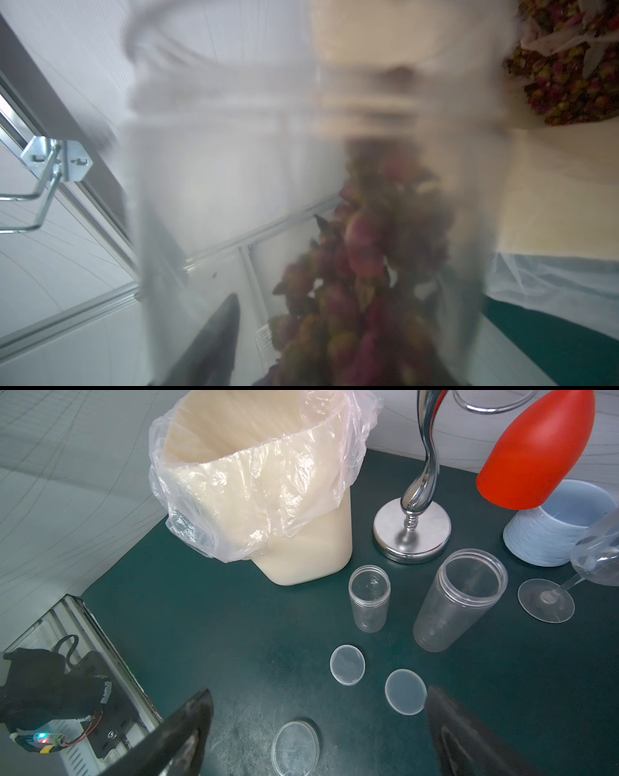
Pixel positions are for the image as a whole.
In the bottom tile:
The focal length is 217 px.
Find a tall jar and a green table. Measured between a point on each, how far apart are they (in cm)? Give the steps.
Tall jar: pixel (459, 601), depth ≈ 21.2 cm
Green table: pixel (234, 623), depth ≈ 42.5 cm
Difference across the image ≈ 30.8 cm
Depth difference = 42.5 − 21.2 = 21.3 cm
Total distance = √(difference across the image² + depth difference²) = √(30.8² + 21.3²) = 37.4 cm
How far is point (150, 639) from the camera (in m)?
0.443
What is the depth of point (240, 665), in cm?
38.4
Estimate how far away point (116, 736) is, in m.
0.353
